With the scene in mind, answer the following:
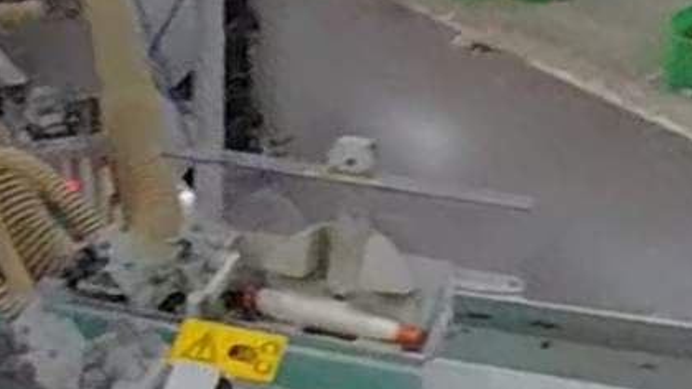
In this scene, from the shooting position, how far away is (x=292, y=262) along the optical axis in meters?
1.204

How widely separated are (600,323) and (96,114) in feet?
4.230

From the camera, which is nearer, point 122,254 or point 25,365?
point 25,365

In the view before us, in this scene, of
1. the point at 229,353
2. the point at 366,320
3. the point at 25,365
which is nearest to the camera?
the point at 229,353

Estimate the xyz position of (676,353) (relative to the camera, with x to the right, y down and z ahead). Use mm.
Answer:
(315, 151, 1020)

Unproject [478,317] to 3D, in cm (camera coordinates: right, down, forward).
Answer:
(13.0, 12.0, 104.6)

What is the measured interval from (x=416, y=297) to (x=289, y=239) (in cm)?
15.8

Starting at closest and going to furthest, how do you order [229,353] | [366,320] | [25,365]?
[229,353]
[25,365]
[366,320]

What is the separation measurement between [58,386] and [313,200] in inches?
15.17

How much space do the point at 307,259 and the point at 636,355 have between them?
1.226 feet

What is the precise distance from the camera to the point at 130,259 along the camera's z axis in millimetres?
1154

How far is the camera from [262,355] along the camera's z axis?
82.8 centimetres

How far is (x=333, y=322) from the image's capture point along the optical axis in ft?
3.793

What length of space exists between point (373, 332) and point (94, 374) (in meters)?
0.321

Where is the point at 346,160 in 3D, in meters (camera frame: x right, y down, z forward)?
(0.001, -0.038, 1.195)

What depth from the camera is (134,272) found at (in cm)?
115.2

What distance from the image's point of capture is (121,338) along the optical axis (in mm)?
977

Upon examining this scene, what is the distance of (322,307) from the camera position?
1.159 metres

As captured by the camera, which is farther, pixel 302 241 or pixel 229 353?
pixel 302 241

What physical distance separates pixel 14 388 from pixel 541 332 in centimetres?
50.2

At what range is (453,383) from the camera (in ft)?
3.001

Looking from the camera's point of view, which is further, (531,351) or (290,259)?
(290,259)

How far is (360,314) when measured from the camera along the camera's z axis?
1.146 meters
